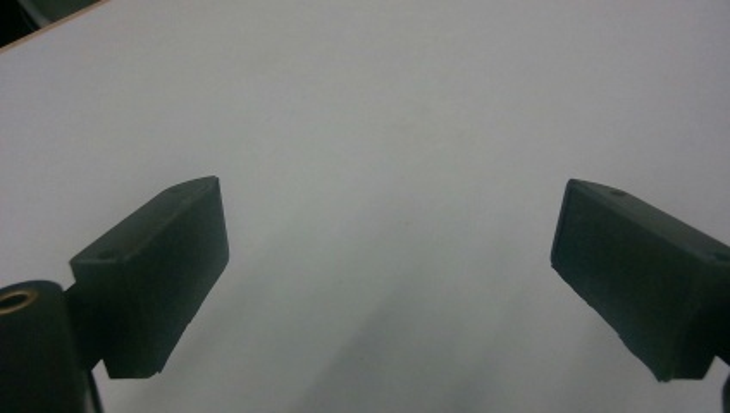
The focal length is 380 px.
Depth difference? pixel (x=405, y=160) vs. pixel (x=567, y=233).
=> 0.089 meters
From this vantage point, how far off is pixel (x=80, y=100)?
=> 0.244 meters
How far are pixel (x=405, y=160) and pixel (x=293, y=42) from each other?
=> 0.139 meters
